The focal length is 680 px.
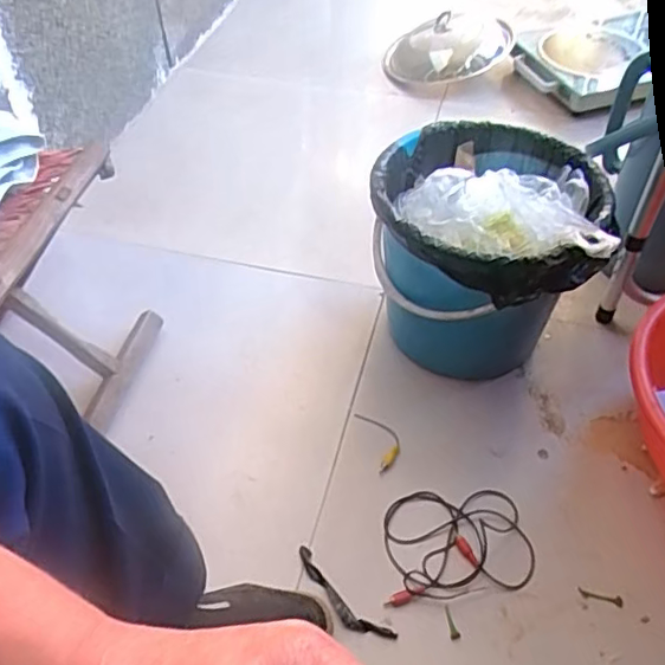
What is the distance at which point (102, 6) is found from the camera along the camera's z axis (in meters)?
1.11

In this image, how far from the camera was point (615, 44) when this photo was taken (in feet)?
4.30

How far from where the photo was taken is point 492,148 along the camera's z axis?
84.9 cm

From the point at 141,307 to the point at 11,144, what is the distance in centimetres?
33.0

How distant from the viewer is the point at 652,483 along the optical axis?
79.4 centimetres

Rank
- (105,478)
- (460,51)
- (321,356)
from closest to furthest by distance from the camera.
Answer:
1. (105,478)
2. (321,356)
3. (460,51)

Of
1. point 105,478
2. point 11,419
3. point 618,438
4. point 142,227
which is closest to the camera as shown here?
point 11,419

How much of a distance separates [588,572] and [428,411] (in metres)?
0.26

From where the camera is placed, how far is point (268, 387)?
90.2 cm

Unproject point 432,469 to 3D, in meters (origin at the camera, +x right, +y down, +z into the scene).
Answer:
(0.120, 0.164, 0.815)

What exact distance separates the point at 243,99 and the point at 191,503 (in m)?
0.86

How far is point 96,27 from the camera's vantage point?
112.2 cm

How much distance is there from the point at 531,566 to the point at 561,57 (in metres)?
0.99

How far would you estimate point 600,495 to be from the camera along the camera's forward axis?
2.590 feet

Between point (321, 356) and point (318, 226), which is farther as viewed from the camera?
point (318, 226)

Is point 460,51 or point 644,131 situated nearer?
point 644,131

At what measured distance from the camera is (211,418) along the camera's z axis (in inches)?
34.32

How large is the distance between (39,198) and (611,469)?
712 mm

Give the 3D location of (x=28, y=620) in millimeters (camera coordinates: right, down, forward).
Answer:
(-95, 90, 213)

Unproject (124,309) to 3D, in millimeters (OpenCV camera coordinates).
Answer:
(-304, -34, 992)

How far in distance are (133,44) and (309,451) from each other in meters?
0.85

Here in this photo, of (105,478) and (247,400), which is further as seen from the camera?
(247,400)

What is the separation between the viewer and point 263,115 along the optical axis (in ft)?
4.30
